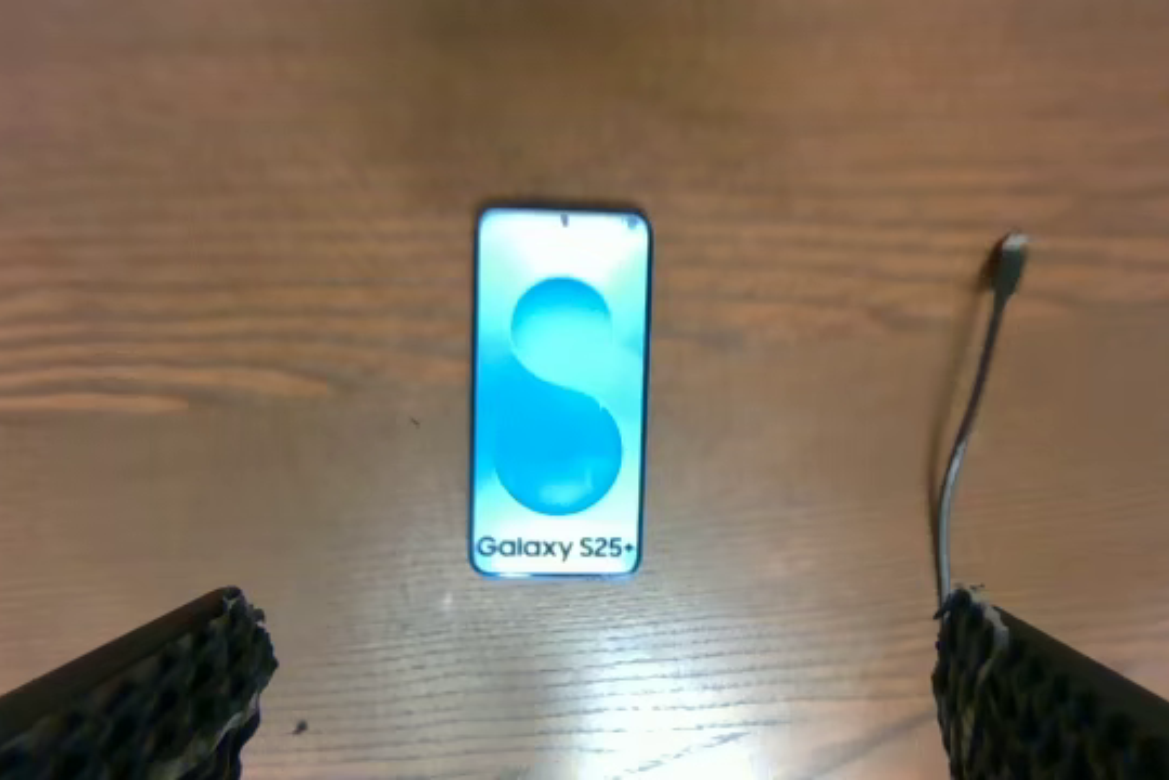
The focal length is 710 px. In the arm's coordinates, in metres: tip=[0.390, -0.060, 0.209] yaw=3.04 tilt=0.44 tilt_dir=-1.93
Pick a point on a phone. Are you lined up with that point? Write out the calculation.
Phone: pixel (563, 258)
Spot straight below the gripper: (548, 452)
Error right in the picture ≈ 0.005 m
Error up in the picture ≈ 0.082 m
Picture right, in the arm's axes = (cos(yaw), sin(yaw)) = (cos(3.04), sin(3.04)) = (-0.995, 0.101)
Picture up, in the arm's axes = (-sin(yaw), cos(yaw)) = (-0.101, -0.995)
Move = error right · picture right + error up · picture up = 0.005 · (-0.995, 0.101) + 0.082 · (-0.101, -0.995) = (-0.013, -0.081) m
Goal = tip + move = (0.390, -0.060) + (-0.013, -0.081) = (0.377, -0.141) m
Length of the move = √((-0.013)² + (-0.081)²) = 0.082 m
Lined up (within 0.02 m)? 0.082 ≥ 0.02, so no
